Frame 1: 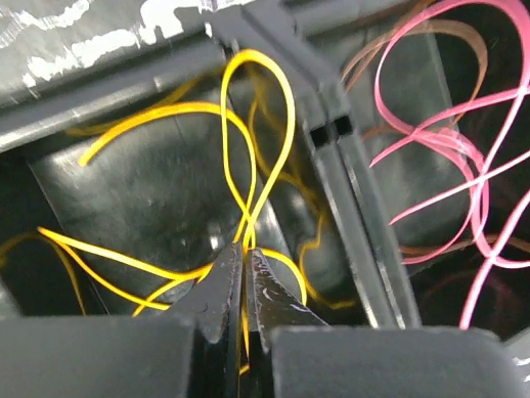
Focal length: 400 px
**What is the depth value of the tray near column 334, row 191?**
5.4in from the camera.

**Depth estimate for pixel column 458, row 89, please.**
8.9in from the camera.

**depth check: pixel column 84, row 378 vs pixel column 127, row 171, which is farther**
The farther one is pixel column 127, row 171.

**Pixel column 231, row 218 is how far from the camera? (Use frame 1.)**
Its depth is about 8.1in.

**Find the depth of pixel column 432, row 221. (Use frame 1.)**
I'd say 9.5in.

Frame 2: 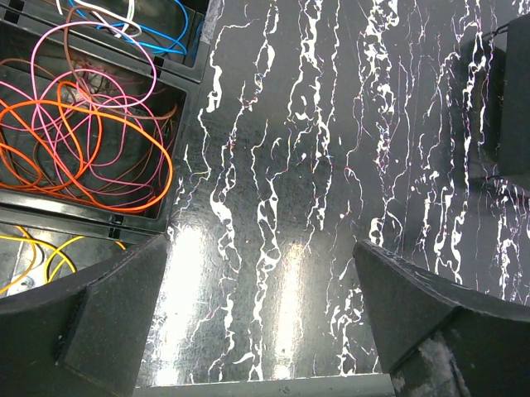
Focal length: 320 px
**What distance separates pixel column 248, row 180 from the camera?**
It's 13.9in away.

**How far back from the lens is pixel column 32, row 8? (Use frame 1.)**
6.7in from the camera.

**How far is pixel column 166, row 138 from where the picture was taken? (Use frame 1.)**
7.5in or so.

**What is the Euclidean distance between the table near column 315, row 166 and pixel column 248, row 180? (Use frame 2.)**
Approximately 3.5in.

